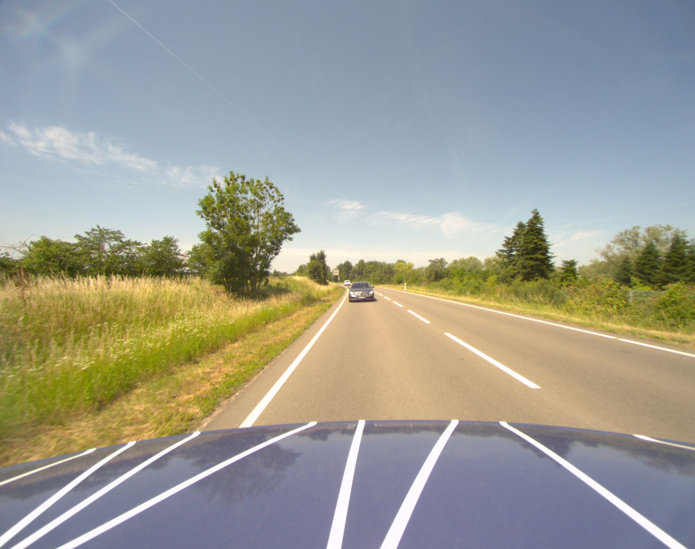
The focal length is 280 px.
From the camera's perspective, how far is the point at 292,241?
21.8m

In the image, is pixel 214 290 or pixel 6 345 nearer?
pixel 6 345

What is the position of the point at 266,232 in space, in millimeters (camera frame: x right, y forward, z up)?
(-5873, 20602, 3059)

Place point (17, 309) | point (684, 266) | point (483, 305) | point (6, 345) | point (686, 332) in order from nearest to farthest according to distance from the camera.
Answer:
point (6, 345) → point (17, 309) → point (686, 332) → point (483, 305) → point (684, 266)

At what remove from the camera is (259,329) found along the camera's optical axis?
10.2m

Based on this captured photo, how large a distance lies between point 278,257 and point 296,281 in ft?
33.3

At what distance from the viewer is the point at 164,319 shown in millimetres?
8701

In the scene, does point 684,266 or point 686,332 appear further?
point 684,266

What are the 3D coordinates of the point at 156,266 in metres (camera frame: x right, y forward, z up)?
(-21.97, 33.23, 0.87)

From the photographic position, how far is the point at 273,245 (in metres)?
19.0

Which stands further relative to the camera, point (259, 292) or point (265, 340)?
point (259, 292)

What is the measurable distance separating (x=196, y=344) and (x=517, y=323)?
9.66m

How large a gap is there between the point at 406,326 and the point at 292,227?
1451 centimetres

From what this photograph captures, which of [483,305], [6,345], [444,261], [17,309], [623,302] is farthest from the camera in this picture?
[444,261]

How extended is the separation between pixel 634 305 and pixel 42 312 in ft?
63.6

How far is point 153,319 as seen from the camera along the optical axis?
825 cm

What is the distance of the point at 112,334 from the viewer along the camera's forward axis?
6534 mm

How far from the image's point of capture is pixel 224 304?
42.0 ft

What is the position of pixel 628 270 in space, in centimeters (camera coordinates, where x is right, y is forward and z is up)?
(4726, 4373, 65)

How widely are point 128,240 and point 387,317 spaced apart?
3478cm

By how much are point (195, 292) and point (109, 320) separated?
6307 mm

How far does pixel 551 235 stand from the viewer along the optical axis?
122 ft

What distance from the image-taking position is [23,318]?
5974 millimetres
